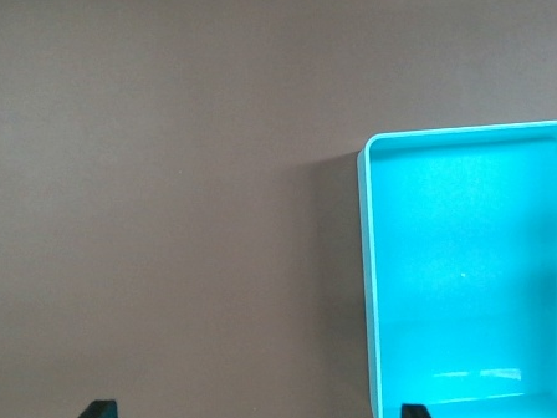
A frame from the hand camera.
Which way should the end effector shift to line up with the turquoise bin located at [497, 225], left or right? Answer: right
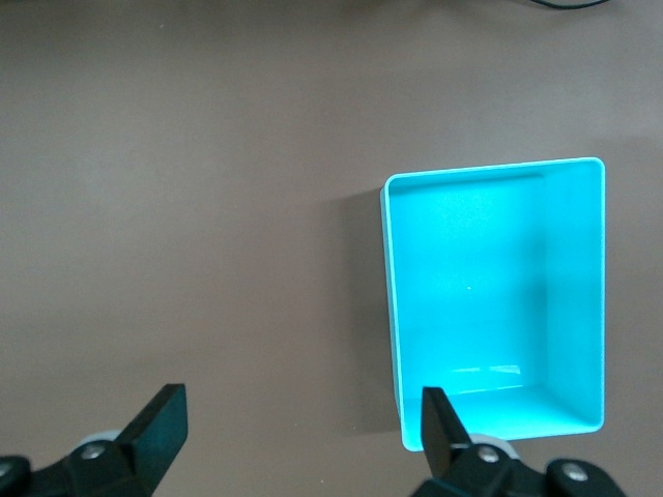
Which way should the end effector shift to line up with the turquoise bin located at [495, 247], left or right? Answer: right
